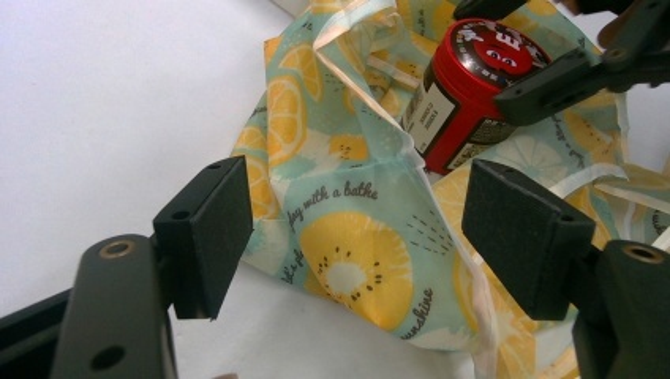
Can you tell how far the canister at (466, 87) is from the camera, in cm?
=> The canister at (466, 87) sits 17.6 cm from the camera.
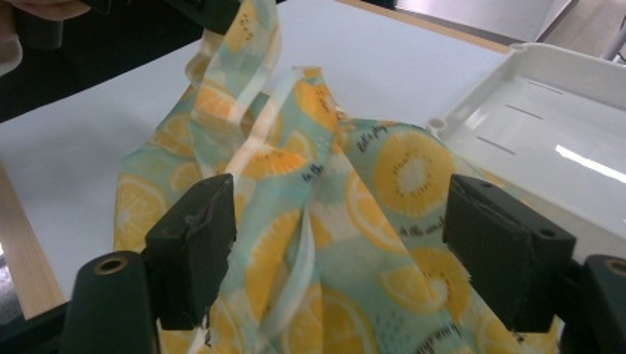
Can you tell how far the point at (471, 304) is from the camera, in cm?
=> The point at (471, 304) sits 16.3 cm from the camera.
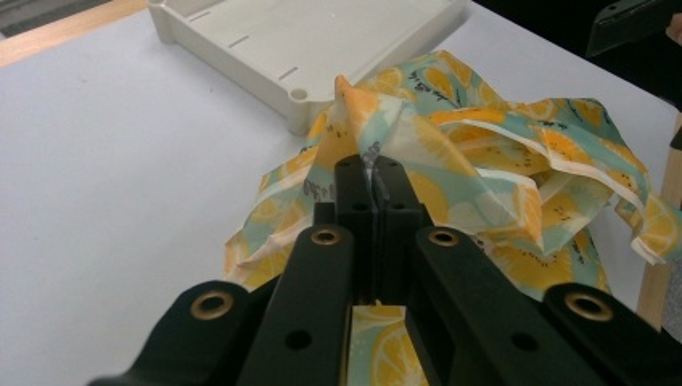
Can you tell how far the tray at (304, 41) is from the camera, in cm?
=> The tray at (304, 41) sits 35.6 cm from the camera.
